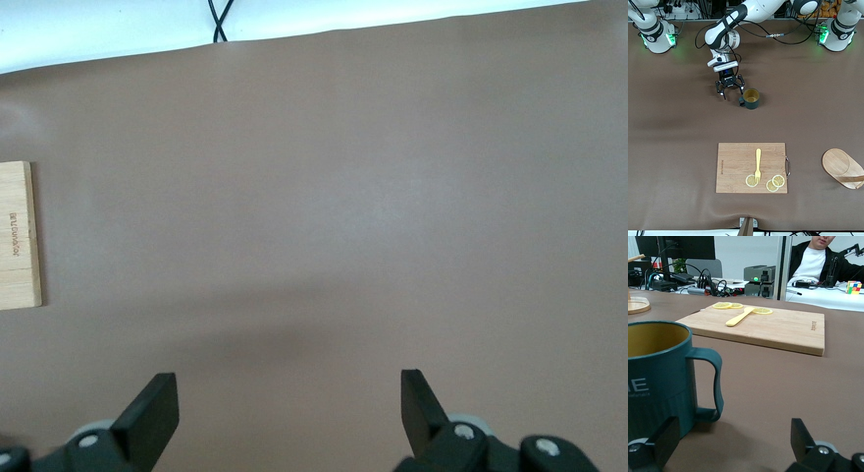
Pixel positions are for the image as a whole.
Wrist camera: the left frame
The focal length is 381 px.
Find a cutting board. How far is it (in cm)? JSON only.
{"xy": [20, 236], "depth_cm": 61.5}
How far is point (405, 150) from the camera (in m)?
0.61
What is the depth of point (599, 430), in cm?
59.2
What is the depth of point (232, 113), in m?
0.62
